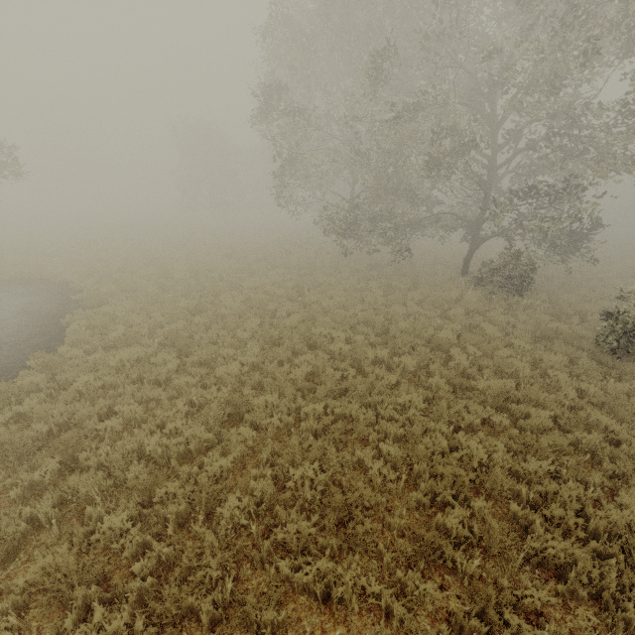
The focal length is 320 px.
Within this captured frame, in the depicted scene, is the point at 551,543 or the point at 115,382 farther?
the point at 115,382

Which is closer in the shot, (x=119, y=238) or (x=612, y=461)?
(x=612, y=461)

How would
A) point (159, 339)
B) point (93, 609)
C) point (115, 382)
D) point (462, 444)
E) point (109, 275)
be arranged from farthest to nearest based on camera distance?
point (109, 275)
point (159, 339)
point (115, 382)
point (462, 444)
point (93, 609)

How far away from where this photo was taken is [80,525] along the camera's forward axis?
15.9ft

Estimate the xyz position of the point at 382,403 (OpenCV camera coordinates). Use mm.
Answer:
(1594, 2104, 7785)

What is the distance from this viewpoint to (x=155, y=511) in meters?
4.95

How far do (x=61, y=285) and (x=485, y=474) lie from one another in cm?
1950

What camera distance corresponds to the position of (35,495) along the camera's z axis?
529 cm

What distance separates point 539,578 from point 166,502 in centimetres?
556

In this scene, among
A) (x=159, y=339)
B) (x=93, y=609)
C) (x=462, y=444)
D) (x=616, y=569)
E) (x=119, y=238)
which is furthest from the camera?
(x=119, y=238)

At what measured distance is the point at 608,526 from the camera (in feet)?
15.7

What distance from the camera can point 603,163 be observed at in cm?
1173

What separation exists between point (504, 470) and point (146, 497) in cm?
609

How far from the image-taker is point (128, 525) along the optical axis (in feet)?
14.9

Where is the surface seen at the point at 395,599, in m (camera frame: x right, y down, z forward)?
(0.96, 3.48, 3.91)

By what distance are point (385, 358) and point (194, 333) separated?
6.32 m

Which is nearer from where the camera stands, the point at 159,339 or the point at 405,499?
the point at 405,499

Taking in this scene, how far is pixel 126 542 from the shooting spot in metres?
4.65

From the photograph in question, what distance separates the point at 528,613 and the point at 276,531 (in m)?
3.35

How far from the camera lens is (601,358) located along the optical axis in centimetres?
950

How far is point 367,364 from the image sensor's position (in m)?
9.05

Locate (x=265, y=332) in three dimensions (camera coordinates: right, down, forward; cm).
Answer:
(-170, 50, 1034)
